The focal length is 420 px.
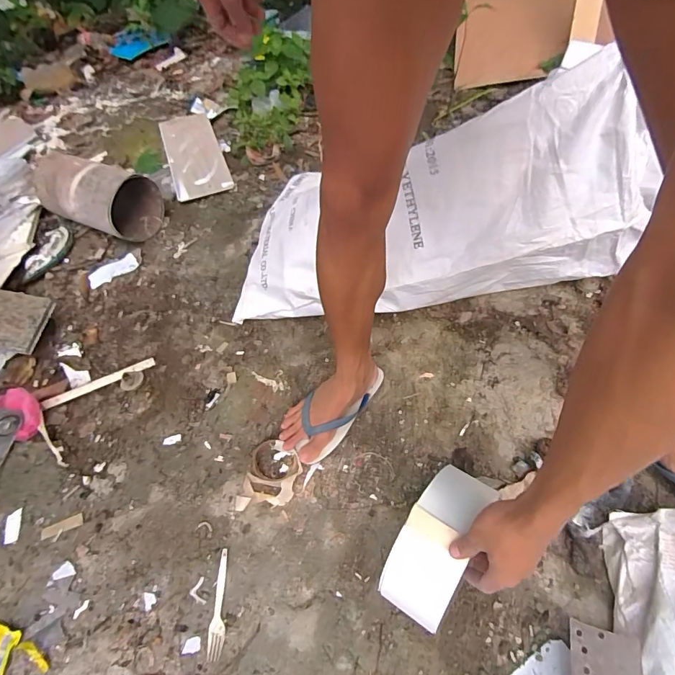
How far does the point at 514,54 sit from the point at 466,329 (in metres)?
1.20

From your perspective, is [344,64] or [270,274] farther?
[270,274]

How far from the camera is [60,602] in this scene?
691 millimetres

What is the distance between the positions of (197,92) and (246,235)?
1.29m

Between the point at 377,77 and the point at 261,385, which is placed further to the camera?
the point at 261,385

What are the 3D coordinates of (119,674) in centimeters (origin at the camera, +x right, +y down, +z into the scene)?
(-33.0, 51.4, 62.2)

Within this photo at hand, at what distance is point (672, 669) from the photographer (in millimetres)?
478

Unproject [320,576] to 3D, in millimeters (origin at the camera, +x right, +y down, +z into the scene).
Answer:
(-26, 393, 663)

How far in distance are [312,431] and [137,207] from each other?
93.7 cm

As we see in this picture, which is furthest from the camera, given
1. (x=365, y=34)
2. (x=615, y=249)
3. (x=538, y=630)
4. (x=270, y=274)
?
(x=270, y=274)

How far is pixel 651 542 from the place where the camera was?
1.858 feet

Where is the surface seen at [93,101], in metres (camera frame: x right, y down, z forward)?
(-1.226, -1.183, 2.213)

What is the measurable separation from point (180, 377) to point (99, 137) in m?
1.52

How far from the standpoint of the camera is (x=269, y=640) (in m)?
0.62

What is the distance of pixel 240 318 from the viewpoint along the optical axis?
104.9 centimetres

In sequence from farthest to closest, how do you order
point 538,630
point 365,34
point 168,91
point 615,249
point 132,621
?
point 168,91, point 615,249, point 132,621, point 538,630, point 365,34

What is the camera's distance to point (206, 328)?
3.474ft

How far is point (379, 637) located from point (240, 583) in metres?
0.23

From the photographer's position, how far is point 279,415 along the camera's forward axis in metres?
0.86

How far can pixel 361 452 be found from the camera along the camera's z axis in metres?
0.80

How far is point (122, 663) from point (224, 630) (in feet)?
0.52

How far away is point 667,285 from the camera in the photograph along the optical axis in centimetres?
20.0

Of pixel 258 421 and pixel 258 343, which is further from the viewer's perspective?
pixel 258 343
